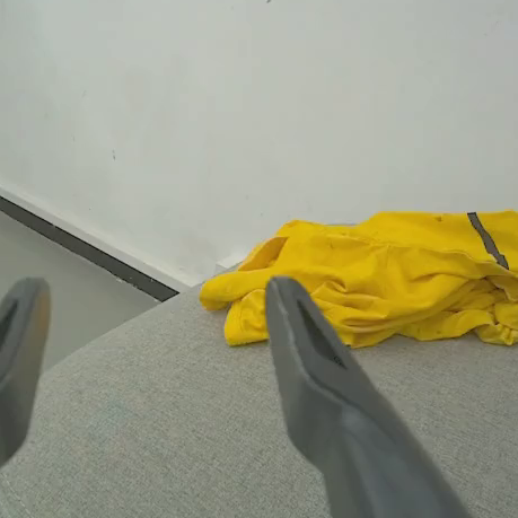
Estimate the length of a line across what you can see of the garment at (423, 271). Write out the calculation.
Actual size: about 9.3 cm
Edge pixels: (422, 213), (425, 340)
Apparent size = sqrt((425 - 422)^2 + (340 - 213)^2) = 127 px
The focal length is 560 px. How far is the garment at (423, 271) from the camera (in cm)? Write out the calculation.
Distance from the camera = focal length * actual size / apparent size = 560 * 9.3 / 127 = 41.0 cm
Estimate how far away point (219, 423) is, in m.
0.319
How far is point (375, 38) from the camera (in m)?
0.708
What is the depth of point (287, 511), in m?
0.270
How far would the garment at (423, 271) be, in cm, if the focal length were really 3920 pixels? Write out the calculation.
Distance from the camera = focal length * actual size / apparent size = 3920 * 9.3 / 127 = 287.1 cm
